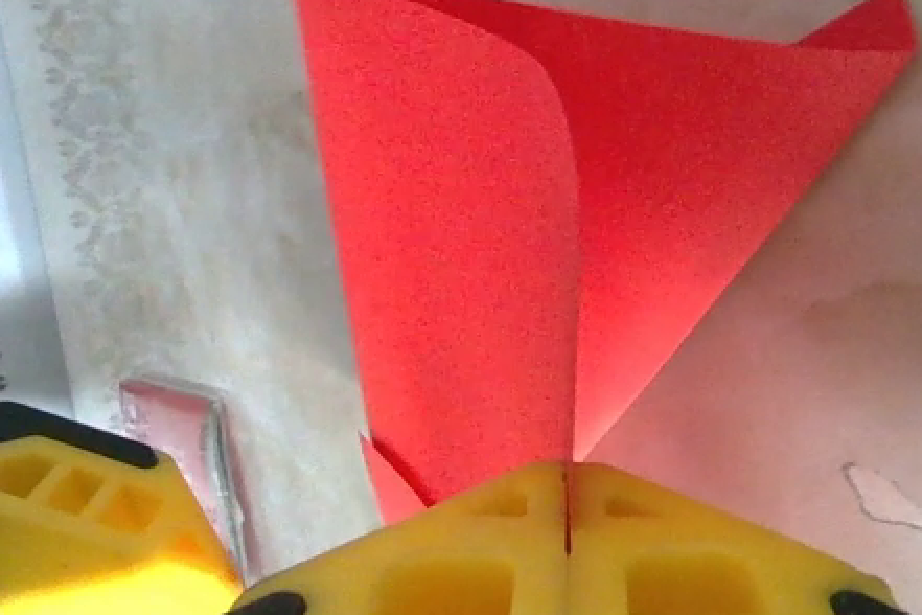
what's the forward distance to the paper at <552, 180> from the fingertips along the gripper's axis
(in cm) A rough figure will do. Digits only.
3
